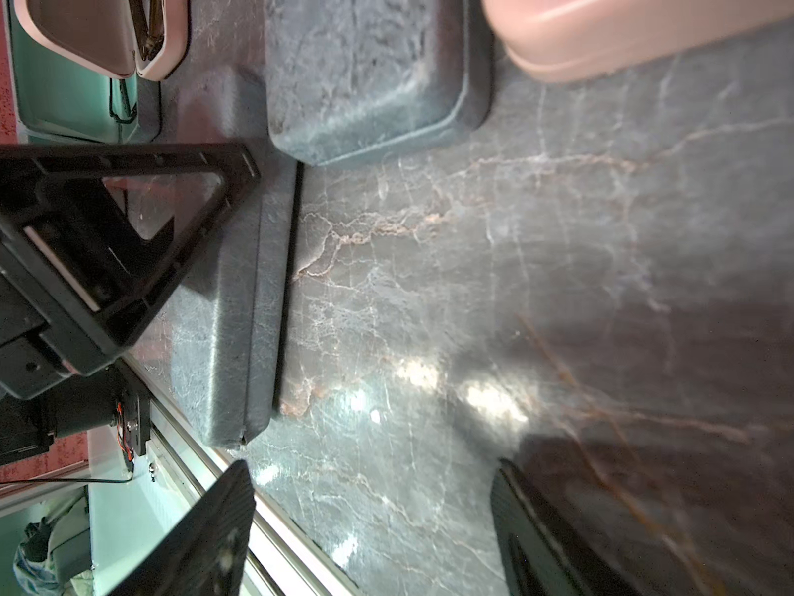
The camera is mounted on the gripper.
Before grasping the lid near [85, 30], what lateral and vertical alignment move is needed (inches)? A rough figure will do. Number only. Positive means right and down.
[-8, -5]
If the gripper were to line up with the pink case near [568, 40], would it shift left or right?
right
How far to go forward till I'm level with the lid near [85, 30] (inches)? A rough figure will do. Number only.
9
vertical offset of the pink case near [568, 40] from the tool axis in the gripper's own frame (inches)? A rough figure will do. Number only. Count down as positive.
-4
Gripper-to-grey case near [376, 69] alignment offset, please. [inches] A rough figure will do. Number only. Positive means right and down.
[+0, -4]
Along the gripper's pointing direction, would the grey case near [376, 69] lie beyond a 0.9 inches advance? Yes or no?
yes
